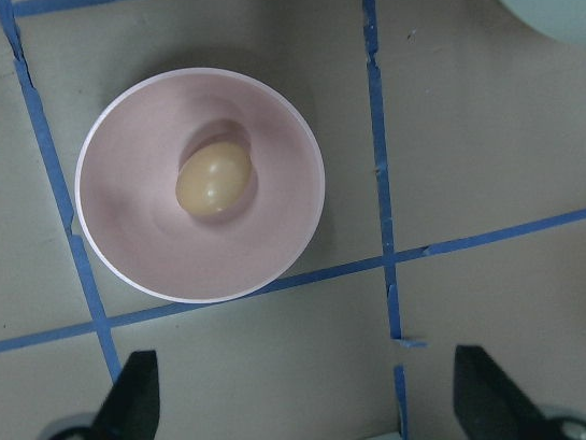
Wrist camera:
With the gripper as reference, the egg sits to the left.
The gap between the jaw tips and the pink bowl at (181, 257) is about 206 mm.
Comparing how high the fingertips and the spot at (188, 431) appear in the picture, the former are higher.
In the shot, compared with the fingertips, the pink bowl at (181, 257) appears higher.
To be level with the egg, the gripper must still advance 173 mm.
